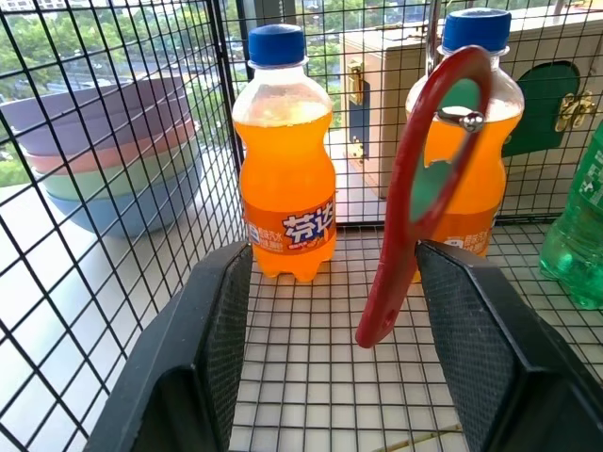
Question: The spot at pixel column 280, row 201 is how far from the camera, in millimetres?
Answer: 225 mm

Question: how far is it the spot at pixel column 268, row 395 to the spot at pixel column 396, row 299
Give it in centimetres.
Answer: 11.4 cm

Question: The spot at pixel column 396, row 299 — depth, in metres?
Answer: 0.113 m

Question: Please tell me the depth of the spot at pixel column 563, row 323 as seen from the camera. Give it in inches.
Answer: 8.8 in

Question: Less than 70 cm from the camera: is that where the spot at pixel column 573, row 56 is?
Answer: yes

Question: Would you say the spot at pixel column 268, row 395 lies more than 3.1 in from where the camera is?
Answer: yes

